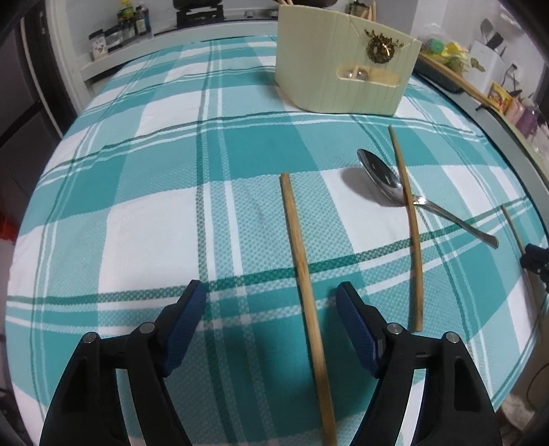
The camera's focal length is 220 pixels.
| the spot at pixel column 418, row 381 depth value | 86 mm. |
| line length the spot at pixel column 418, row 381 to the spot at pixel column 286, row 407 | 84 mm. |
| spatial distance the spot at pixel column 392, row 99 to the spot at pixel column 164, row 239 | 297 mm. |
| the spot at pixel column 219, row 159 range from camera | 172 mm. |
